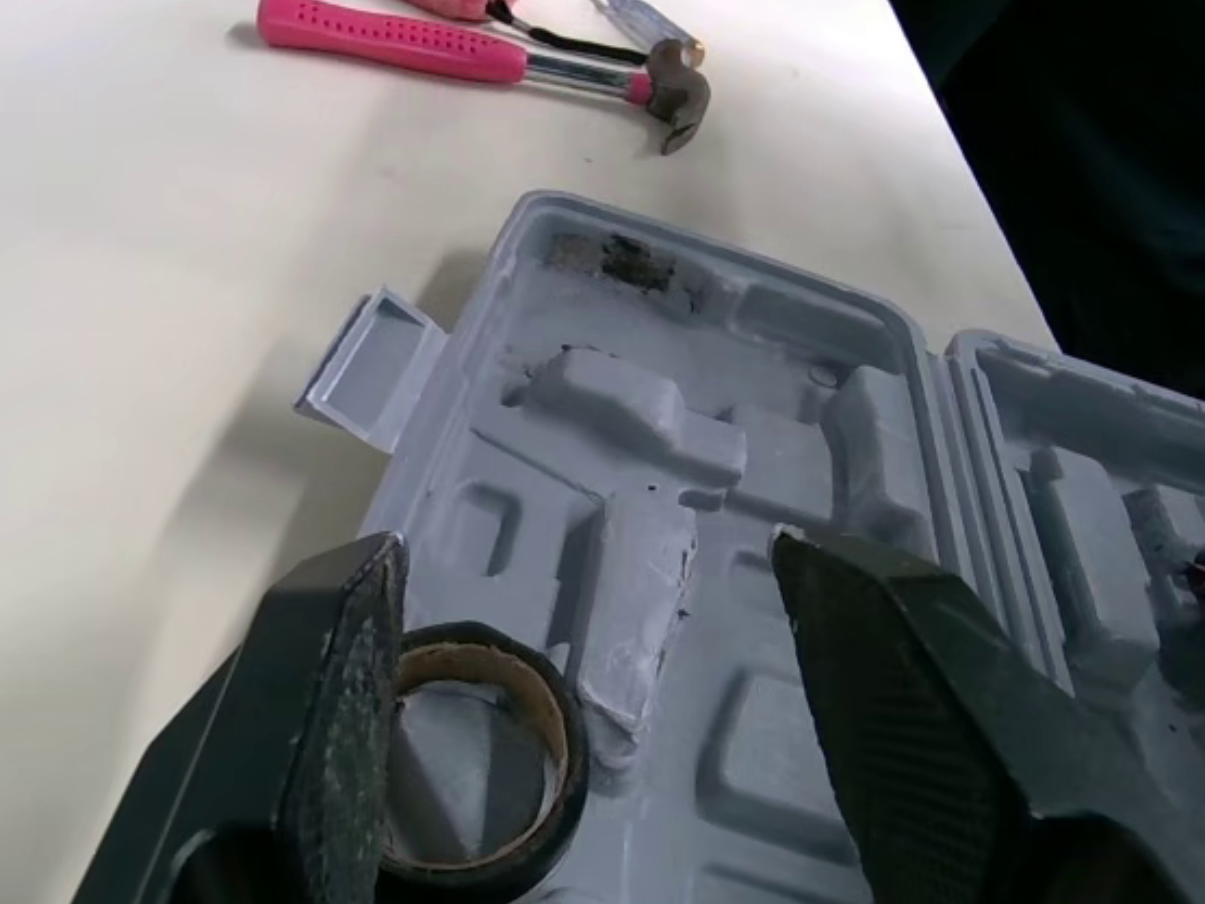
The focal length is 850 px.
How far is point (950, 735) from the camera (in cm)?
6.5
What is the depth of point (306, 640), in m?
0.071
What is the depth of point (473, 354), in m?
0.191
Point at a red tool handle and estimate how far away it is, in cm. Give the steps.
Pixel: (297, 22)
Edges: (259, 14), (524, 59)
Apparent size = sqrt((524 - 259)**2 + (59 - 14)**2) = 269 px
True size ~ 9.7 cm
Distance from the camera = focal length * true size / apparent size = 850 * 9.7 / 269 = 30.7 cm
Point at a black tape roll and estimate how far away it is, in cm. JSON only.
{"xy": [464, 651], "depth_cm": 13.9}
